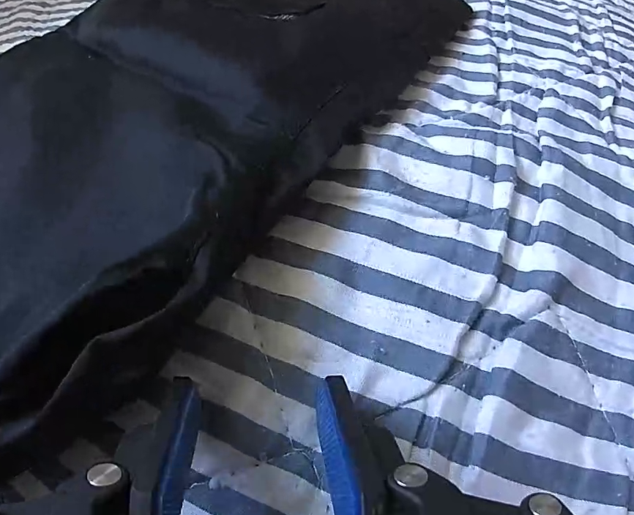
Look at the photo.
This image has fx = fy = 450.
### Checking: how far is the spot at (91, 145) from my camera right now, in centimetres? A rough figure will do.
Estimated at 18 cm.

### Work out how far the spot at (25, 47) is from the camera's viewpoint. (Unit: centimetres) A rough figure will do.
It's roughly 24 cm from the lens.

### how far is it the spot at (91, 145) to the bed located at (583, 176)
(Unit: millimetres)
They're about 225 mm apart.

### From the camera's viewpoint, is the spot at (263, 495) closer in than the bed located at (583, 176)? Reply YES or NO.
YES

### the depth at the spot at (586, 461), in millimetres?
110 mm from the camera.

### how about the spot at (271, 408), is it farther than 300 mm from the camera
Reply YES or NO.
NO

